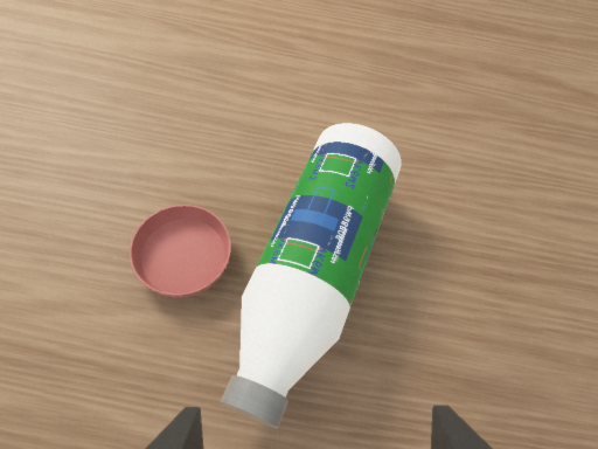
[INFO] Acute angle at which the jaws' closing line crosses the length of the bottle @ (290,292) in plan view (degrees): 68 degrees
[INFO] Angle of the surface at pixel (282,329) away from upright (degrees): 66 degrees
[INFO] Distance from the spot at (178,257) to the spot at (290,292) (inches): 4 in
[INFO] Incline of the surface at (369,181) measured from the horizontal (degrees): 27 degrees
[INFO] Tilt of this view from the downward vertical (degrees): 28 degrees
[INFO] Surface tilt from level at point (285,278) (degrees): 18 degrees
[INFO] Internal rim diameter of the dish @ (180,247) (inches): 2 in
